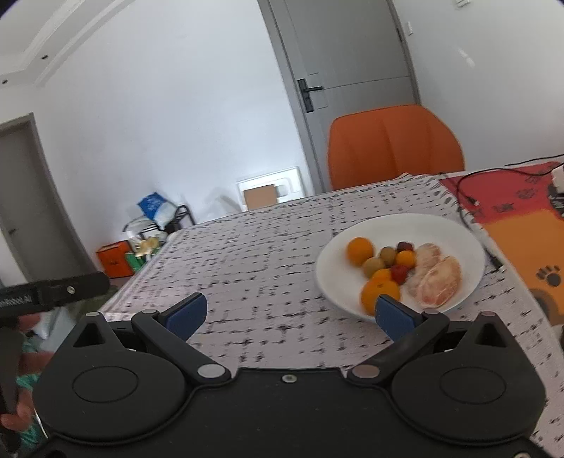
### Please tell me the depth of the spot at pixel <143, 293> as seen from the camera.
The z-distance from the camera to the spot at pixel <143, 293> is 438 mm.

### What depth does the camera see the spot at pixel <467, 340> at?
In this image, the depth of the spot at pixel <467, 340> is roughly 61 mm.

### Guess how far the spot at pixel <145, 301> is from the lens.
Along the camera's viewing axis, the spot at pixel <145, 301> is 409 mm out.

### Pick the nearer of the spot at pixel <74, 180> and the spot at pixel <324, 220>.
Between the spot at pixel <74, 180> and the spot at pixel <324, 220>, the one that comes first in depth is the spot at pixel <324, 220>.

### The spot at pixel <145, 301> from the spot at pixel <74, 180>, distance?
The vector from the spot at pixel <145, 301> to the spot at pixel <74, 180> has a length of 2585 mm.

